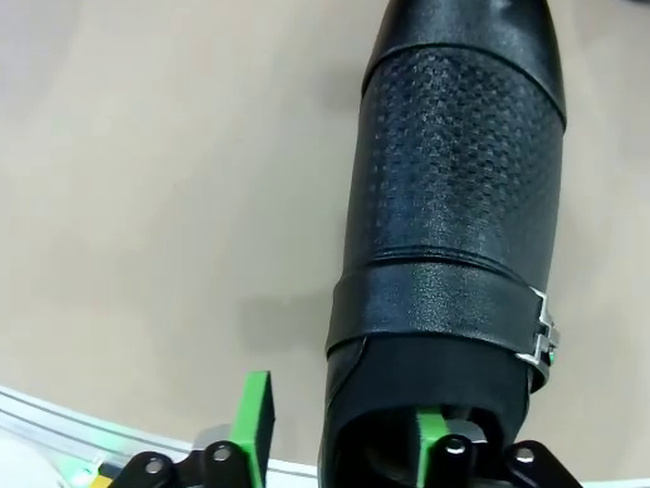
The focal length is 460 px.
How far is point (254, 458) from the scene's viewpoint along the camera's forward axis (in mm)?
102

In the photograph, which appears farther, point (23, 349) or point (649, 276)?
point (23, 349)

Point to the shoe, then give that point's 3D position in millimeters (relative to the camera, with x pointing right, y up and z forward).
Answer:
(458, 206), at (39, 11, 132)

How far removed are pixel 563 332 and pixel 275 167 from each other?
0.542ft

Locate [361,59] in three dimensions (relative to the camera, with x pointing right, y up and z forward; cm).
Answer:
(1.5, 8.0, 18.7)

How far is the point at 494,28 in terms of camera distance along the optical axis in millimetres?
142

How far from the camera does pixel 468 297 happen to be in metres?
0.124

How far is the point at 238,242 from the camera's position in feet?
0.700

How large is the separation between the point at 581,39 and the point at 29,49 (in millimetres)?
277

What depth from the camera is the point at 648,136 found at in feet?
0.592

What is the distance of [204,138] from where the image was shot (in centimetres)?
20.2

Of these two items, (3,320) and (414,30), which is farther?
(3,320)

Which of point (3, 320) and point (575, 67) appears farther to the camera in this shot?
point (3, 320)

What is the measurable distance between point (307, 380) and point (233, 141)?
0.125 meters

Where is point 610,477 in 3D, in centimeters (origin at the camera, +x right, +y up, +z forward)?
(19.1, -15.3, 23.4)

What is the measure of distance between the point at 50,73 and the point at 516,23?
21.9cm

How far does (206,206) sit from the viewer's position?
21.0 cm

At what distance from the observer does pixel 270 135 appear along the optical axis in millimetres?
199
